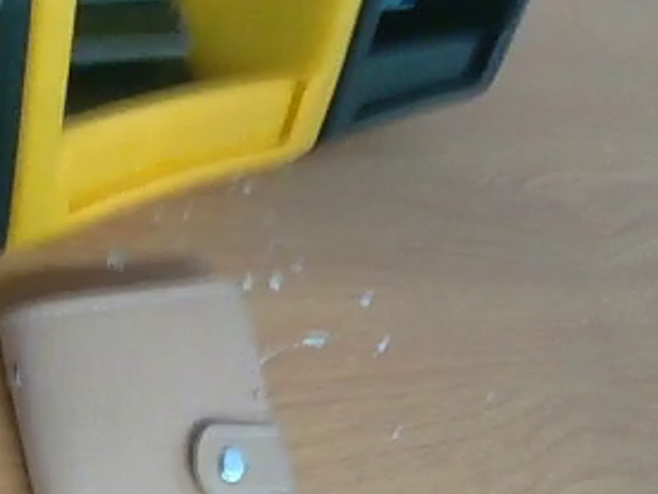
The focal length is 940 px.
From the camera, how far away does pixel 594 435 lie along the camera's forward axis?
43.6cm

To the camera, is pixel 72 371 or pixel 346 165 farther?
pixel 346 165

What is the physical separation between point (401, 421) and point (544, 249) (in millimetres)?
148

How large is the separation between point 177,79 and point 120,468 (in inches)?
4.84

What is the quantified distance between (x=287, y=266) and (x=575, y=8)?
0.31 metres

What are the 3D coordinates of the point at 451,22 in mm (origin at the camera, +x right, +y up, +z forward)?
(45, 84, 378)

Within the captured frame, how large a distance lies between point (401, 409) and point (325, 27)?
0.14 metres

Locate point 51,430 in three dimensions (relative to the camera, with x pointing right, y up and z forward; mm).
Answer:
(-68, -45, 219)

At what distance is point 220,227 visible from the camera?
1.004 ft

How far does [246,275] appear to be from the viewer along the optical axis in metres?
0.31

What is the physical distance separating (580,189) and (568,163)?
0.01 meters

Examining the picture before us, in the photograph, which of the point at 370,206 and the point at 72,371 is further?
the point at 370,206

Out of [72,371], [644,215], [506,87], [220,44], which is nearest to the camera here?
[72,371]

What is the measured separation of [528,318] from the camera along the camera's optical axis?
42.5 centimetres

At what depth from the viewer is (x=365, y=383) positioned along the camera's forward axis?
0.33m

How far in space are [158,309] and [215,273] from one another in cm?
4.7

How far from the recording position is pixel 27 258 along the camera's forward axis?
0.25 m

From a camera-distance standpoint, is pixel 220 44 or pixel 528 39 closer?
pixel 220 44

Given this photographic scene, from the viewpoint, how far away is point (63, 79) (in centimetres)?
19.5

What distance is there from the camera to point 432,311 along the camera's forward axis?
14.82 inches

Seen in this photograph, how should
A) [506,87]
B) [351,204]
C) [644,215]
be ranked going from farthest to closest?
[644,215] → [506,87] → [351,204]

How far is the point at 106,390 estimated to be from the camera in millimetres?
231

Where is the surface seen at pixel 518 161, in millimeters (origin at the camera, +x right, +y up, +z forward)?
(86, 39, 462)
